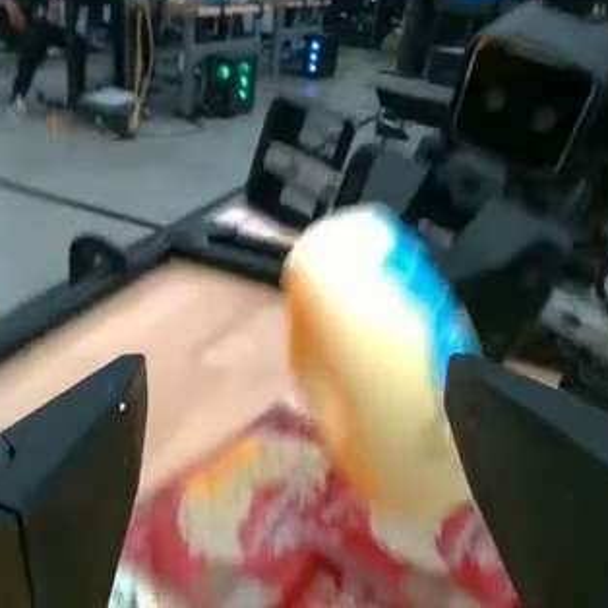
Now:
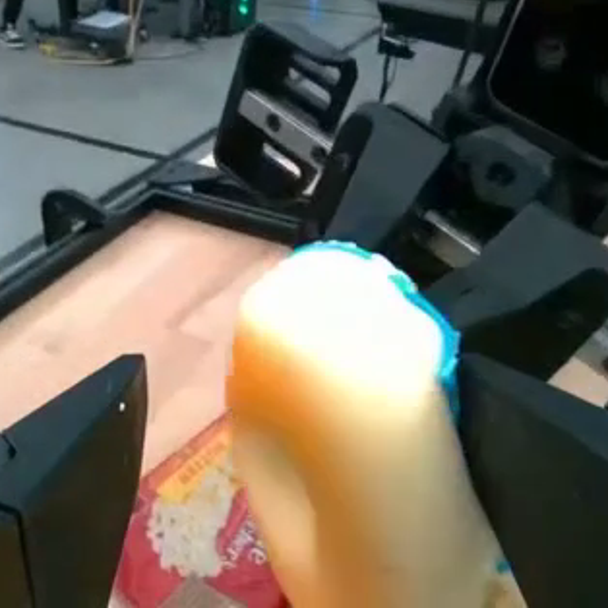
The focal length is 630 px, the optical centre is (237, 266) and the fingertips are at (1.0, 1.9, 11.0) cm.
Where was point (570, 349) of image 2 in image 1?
[535, 310]
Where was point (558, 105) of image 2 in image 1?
[506, 137]
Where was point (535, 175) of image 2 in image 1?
[494, 183]
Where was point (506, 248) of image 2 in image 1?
[478, 225]
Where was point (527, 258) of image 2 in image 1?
[494, 232]
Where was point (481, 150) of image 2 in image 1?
[453, 171]
